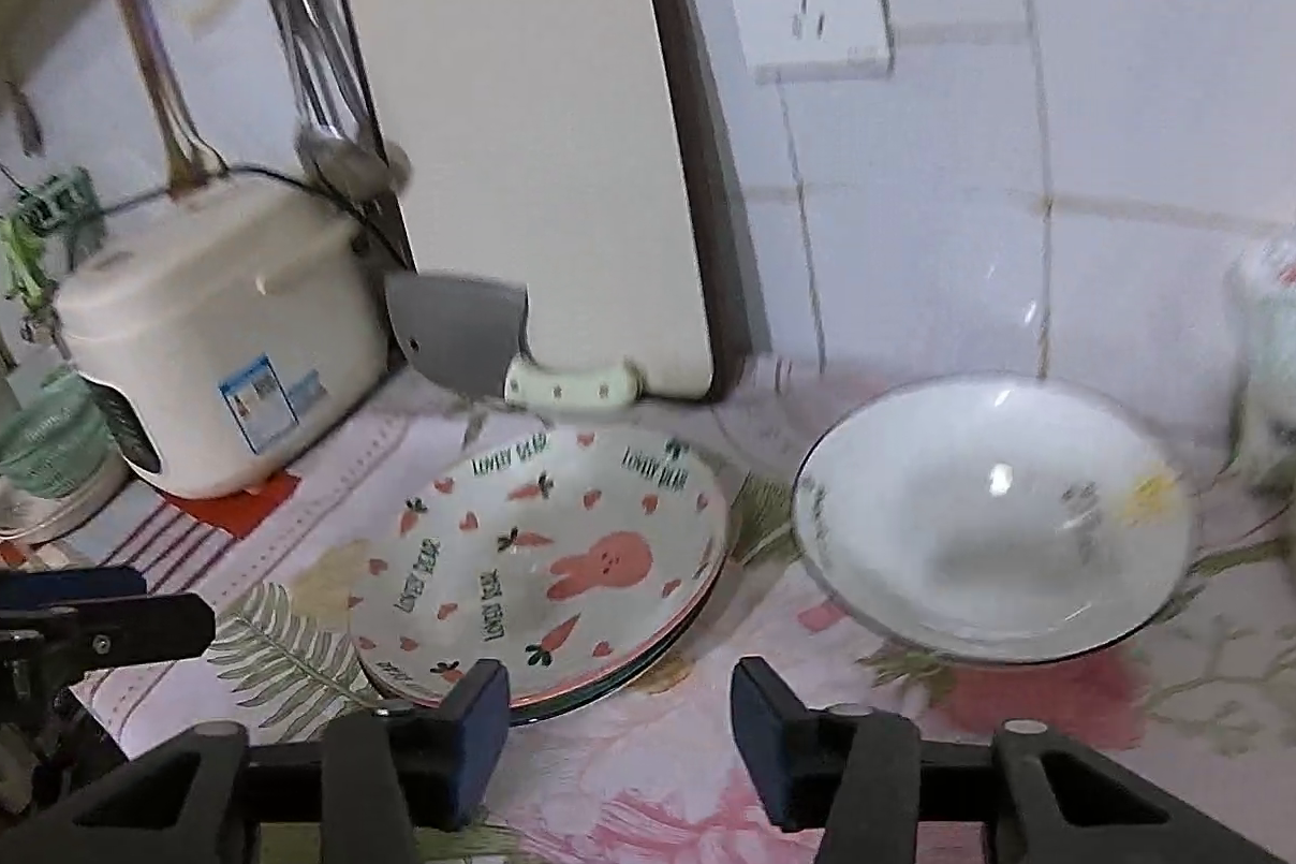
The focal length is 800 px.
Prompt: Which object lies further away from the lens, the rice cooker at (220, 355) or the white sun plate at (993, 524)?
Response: My answer is the rice cooker.

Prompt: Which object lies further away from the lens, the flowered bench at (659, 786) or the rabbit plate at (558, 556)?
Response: My answer is the rabbit plate.

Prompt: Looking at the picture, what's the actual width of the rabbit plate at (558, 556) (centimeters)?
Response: My estimate is 20.1 centimetres.

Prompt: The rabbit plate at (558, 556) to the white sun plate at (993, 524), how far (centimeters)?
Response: ~23.3 centimetres

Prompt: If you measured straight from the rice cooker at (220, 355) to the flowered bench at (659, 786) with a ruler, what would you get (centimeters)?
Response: approx 45.0 centimetres

